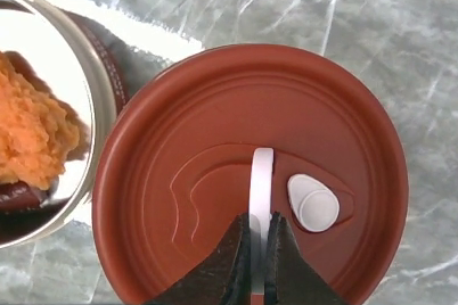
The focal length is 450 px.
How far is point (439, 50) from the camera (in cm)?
24.2
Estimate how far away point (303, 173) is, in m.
0.159
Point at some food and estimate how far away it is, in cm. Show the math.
Location: (30, 134)
Edges: (4, 53), (46, 189)
Size in pixels = sqrt((46 - 4)^2 + (189 - 53)^2) = 142 px
Real size: about 6.5 cm
Depth = focal length * real size / size in pixels = 450 * 6.5 / 142 = 20.6 cm
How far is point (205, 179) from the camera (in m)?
0.156
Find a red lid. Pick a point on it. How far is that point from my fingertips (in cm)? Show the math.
Where the fingertips would meet: pixel (261, 225), depth: about 14.9 cm
Red lid: pixel (171, 189), depth: about 15.7 cm
Forward = object depth - fingertip depth = 15.7 - 14.9 = 0.8 cm
Right of the fingertips: about -3.2 cm
Down from the fingertips: about -1.1 cm
Distance = sqrt(forward^2 + right^2 + down^2) = sqrt(0.8^2 + (-3.2)^2 + (-1.1)^2) = 3.5 cm
